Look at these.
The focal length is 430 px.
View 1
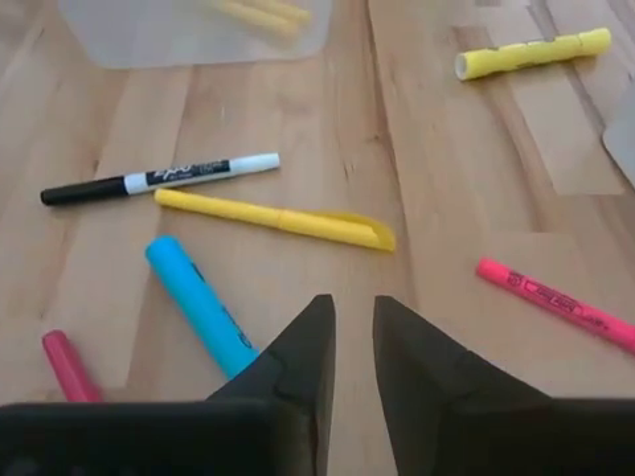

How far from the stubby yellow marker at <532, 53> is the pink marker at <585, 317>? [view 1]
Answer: They're about 20.0 centimetres apart.
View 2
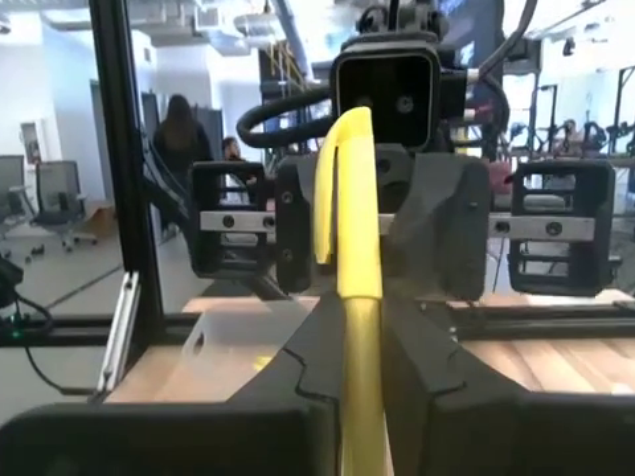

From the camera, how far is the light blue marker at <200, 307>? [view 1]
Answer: 19.6 centimetres or so.
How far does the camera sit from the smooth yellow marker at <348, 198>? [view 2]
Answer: 10.9 centimetres, roughly.
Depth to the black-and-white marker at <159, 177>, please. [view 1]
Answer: Close to 24.8 centimetres.
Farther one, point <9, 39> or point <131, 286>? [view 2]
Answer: point <9, 39>
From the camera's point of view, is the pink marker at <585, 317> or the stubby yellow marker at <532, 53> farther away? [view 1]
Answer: The stubby yellow marker sits farther back.
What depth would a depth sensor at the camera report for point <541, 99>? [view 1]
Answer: 29.7 centimetres.
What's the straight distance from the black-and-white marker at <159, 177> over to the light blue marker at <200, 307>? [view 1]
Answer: Around 9.2 centimetres, point to point.
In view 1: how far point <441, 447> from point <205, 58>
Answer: They're about 31.3 centimetres apart.
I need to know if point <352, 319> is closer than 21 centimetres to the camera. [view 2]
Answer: yep
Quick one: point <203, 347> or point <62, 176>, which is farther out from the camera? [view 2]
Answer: Point <62, 176> is more distant.
